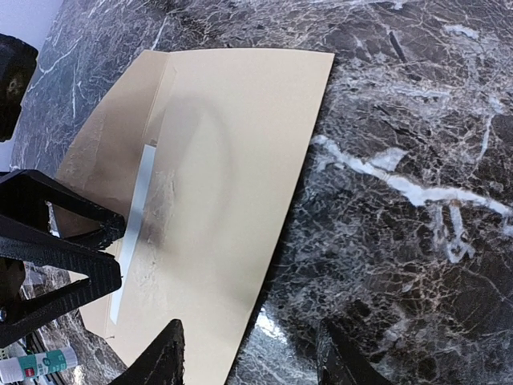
Should the camera pan right to bring the narrow white strip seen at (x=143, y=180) to the centre of the shot?
=> no
Turning the photo upside down by spinning it 180 degrees, on which side would the narrow white strip appear, left or right?
=> right
